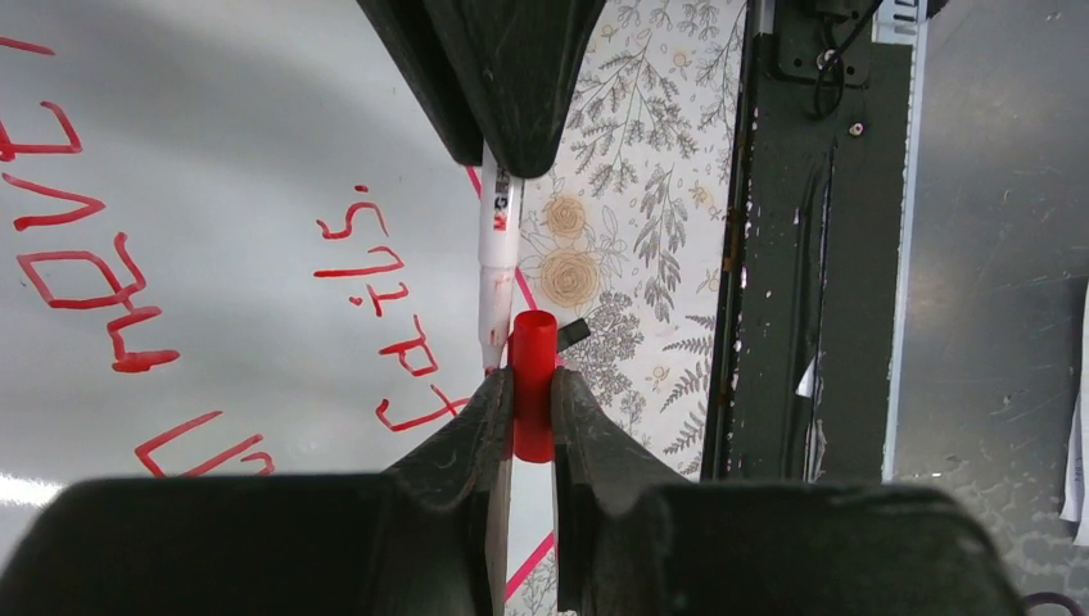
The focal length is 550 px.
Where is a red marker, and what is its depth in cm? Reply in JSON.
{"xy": [531, 349], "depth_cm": 13.7}
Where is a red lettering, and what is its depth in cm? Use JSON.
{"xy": [93, 205], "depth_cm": 18.9}
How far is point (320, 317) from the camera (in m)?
0.241
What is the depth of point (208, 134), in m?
0.226
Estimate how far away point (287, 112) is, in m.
0.258
